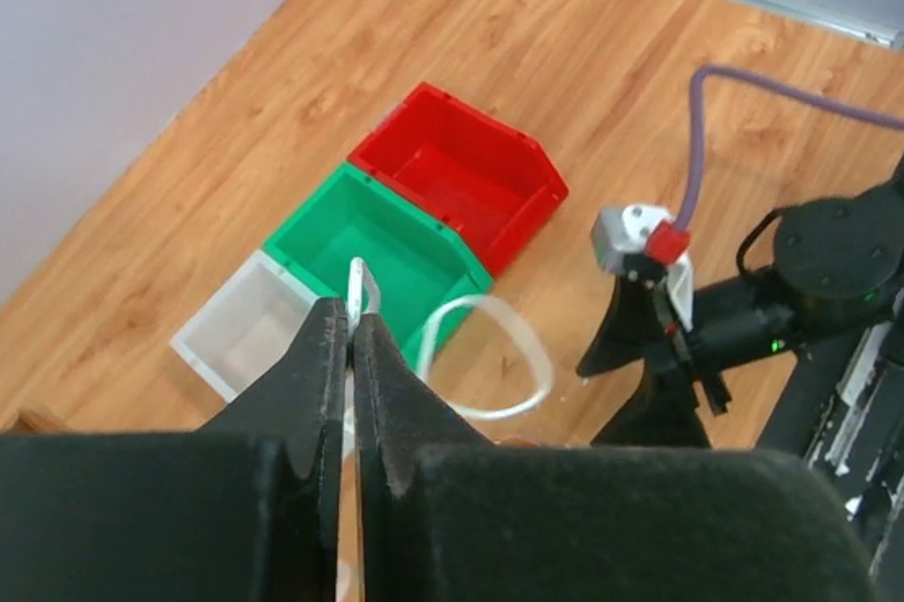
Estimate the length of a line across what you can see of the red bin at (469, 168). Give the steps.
Actual size ~ 18.4 cm
Edge pixels: (394, 112), (538, 227)
Size in pixels = sqrt((538 - 394)**2 + (227 - 112)**2) = 184 px
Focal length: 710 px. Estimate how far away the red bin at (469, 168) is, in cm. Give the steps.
Depth = focal length * actual size / size in pixels = 710 * 18.4 / 184 = 71.0 cm
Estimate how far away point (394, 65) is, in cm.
84.2
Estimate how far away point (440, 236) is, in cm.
63.9
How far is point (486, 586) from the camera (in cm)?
3.0
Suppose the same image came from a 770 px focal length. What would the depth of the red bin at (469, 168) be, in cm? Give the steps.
Depth = focal length * actual size / size in pixels = 770 * 18.4 / 184 = 77.0 cm
